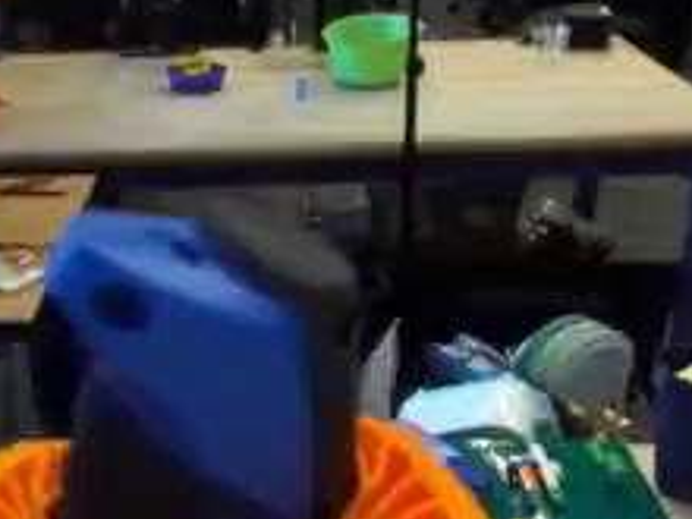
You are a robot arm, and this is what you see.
Depth-wise, of pixel (674, 413) and pixel (564, 143), the nearer is pixel (674, 413).
The image puts pixel (618, 404) at a depth of 4.2 ft.
From the lens, pixel (209, 83) is about 8.6 ft away.
